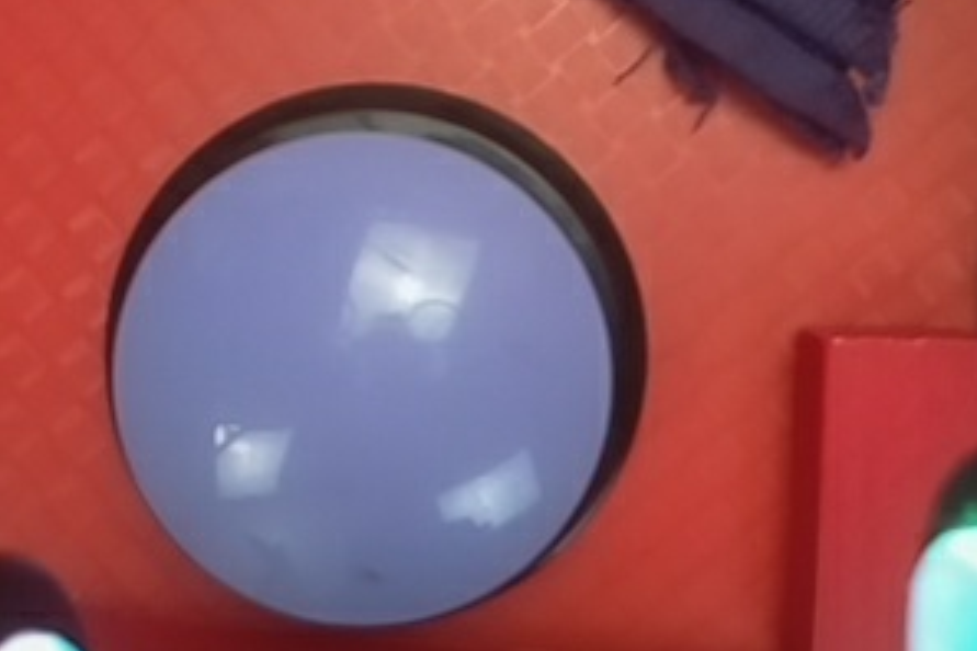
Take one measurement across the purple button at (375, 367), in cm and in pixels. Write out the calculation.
True size: about 7.8 cm
Edge pixels: (375, 87), (375, 626)
Size in the image = 626 - 87 = 539 px
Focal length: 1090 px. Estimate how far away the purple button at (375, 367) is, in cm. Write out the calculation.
Depth = focal length * true size / size in the image = 1090 * 7.8 / 539 = 15.8 cm
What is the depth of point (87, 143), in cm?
18.1
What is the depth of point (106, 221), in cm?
18.1
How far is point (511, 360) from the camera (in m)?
0.150
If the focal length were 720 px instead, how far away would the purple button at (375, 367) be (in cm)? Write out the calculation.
Depth = focal length * true size / size in the image = 720 * 7.8 / 539 = 10.4 cm
